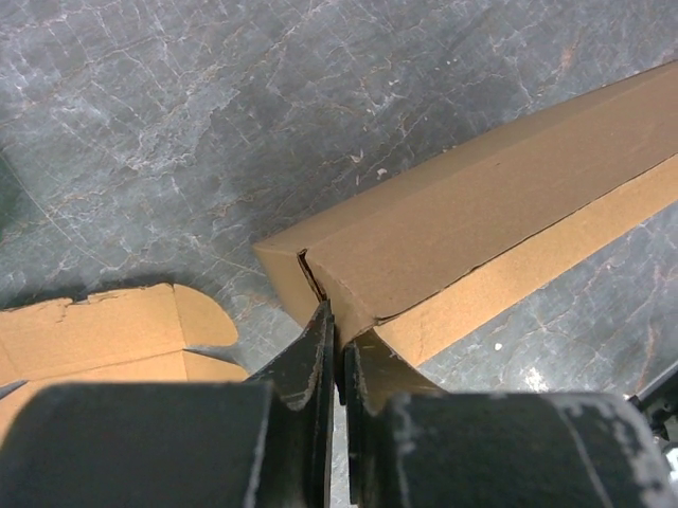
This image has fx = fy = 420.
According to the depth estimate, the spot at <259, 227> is 32 cm from the camera.
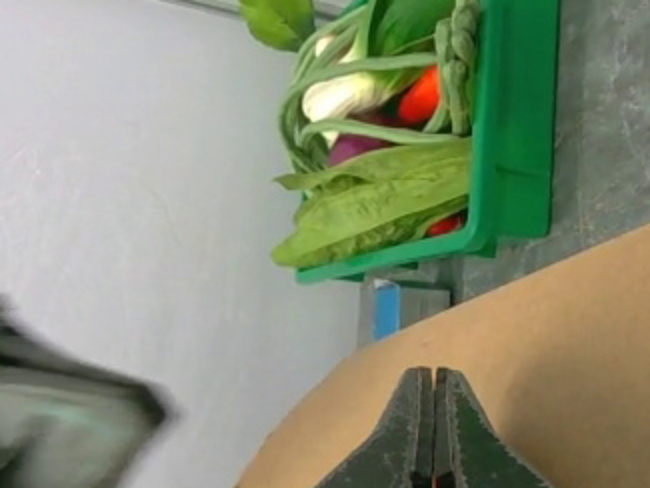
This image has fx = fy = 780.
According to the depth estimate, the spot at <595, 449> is 12 cm from the camera.
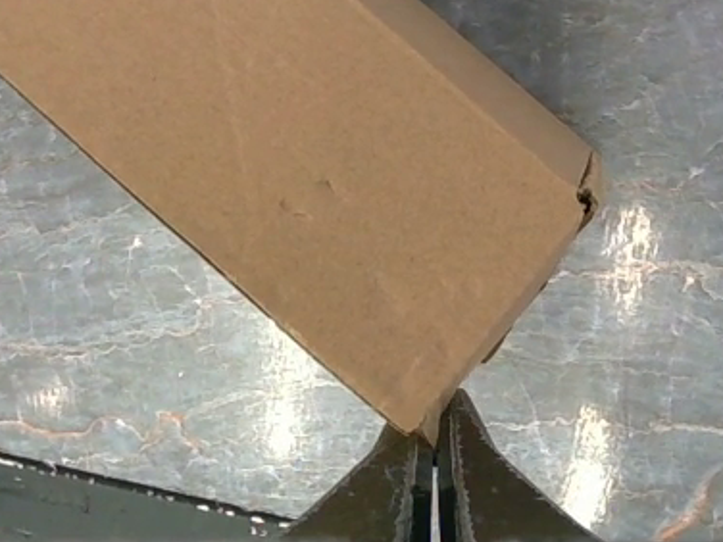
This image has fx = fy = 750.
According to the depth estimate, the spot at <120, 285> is 38 cm from the camera.
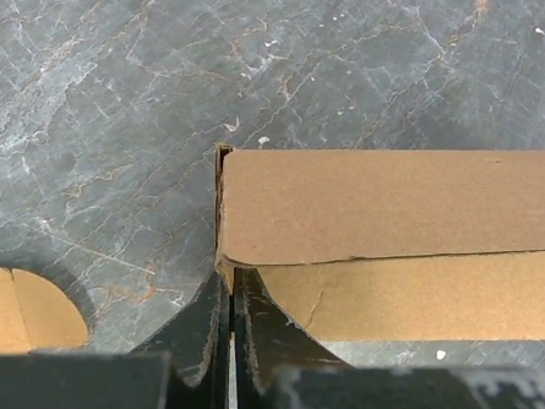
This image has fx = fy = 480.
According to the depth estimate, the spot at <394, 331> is 15 cm from the camera.
